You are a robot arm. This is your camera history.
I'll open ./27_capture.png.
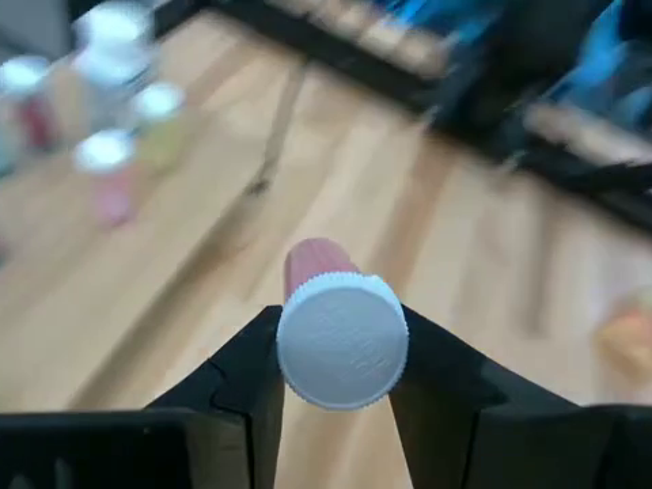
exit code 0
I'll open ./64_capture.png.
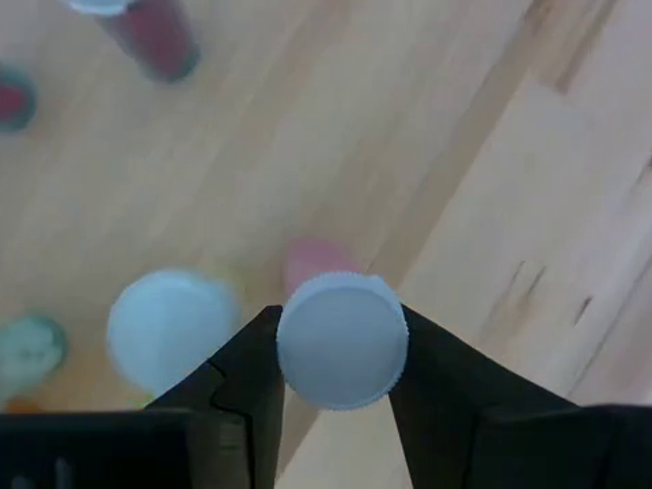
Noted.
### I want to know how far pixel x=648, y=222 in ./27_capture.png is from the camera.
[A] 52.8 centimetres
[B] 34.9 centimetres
A

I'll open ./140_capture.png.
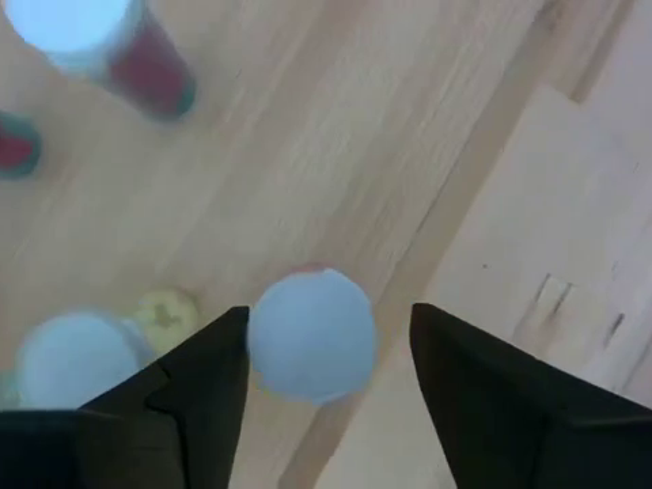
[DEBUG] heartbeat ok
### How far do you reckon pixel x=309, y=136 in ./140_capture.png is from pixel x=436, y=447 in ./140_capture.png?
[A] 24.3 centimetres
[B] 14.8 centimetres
B

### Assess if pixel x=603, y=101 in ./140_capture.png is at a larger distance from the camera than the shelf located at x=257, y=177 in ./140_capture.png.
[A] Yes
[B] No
A

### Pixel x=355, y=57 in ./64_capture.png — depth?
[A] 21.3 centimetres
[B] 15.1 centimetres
B

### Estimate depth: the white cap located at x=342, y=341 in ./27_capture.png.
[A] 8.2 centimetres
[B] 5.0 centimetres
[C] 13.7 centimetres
A

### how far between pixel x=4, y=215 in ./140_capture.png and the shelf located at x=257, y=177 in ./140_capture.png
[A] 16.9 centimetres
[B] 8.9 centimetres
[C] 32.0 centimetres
B

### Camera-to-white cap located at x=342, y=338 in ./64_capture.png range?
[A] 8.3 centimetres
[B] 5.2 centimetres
A

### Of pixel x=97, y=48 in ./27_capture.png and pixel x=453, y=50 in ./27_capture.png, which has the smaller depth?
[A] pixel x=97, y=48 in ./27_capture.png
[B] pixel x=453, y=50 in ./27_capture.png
A

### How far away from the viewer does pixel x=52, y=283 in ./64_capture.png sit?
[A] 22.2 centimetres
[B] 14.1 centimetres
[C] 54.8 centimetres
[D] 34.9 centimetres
B

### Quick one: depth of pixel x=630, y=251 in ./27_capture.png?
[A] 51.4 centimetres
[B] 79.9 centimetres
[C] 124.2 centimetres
A

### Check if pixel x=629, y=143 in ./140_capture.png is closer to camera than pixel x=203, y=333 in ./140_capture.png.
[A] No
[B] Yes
A

